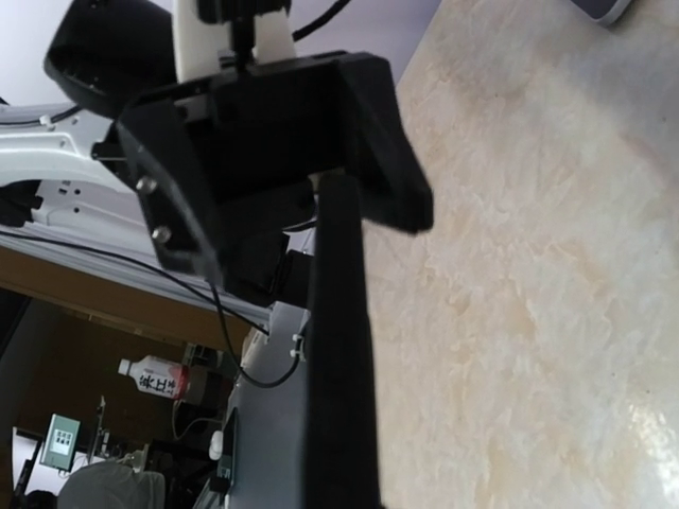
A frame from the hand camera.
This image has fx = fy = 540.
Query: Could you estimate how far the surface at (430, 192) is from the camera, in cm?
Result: About 16 centimeters.
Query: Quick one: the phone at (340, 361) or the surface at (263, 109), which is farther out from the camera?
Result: The surface at (263, 109).
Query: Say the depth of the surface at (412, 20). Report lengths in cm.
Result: About 65 centimeters.
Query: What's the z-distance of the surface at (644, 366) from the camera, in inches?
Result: About 8 inches.
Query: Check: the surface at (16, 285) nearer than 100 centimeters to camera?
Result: No.
